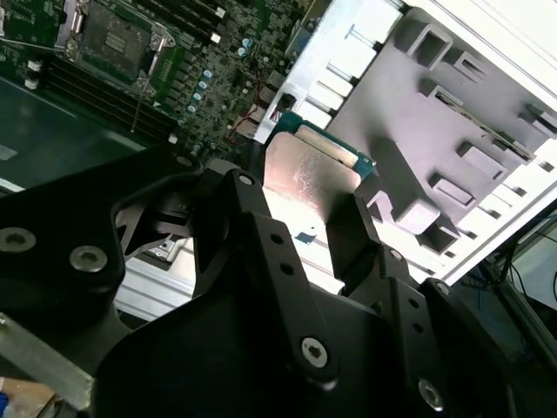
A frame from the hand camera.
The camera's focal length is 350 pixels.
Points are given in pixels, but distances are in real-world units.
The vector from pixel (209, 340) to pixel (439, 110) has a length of 38.1 cm.
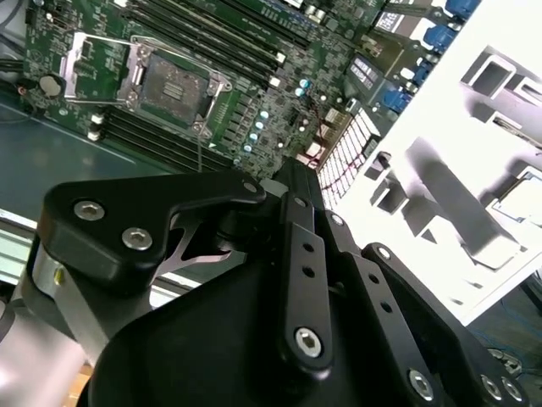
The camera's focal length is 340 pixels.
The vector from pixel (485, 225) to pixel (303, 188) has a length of 21.8 cm.
